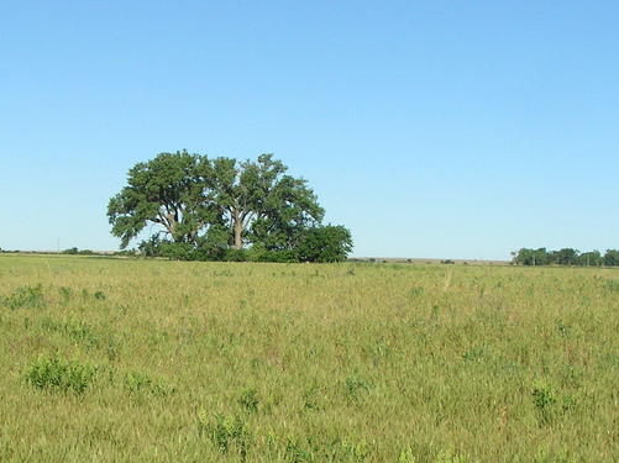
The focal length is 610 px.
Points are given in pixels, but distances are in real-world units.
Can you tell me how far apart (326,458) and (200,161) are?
240 ft

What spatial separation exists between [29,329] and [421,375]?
26.5 feet

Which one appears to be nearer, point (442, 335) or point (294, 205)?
point (442, 335)

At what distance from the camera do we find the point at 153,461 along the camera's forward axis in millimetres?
4536

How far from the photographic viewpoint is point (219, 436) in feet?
17.3

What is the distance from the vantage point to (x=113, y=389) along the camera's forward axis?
7180mm

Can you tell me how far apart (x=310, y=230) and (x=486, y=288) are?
167ft

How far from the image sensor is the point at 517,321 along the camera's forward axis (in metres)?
11.7

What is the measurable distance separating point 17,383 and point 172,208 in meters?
69.1

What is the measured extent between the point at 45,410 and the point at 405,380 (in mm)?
4273

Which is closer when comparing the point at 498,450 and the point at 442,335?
the point at 498,450

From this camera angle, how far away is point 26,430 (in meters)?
5.44

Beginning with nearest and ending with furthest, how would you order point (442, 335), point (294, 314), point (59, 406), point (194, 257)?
1. point (59, 406)
2. point (442, 335)
3. point (294, 314)
4. point (194, 257)

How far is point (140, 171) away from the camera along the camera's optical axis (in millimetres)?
72049

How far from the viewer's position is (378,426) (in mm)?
5726

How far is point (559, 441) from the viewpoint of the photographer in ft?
17.3

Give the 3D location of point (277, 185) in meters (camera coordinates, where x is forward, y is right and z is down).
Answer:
(76.56, -4.10, -5.62)

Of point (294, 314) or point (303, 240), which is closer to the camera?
point (294, 314)

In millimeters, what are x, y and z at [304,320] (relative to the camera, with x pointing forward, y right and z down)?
(12581, -111, 1873)

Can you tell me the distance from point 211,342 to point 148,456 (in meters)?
5.82

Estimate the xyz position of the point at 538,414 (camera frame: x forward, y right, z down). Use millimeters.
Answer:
(6245, 2369, 1903)

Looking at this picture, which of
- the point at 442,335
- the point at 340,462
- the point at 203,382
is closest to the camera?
the point at 340,462

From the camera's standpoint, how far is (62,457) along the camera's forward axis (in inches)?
181
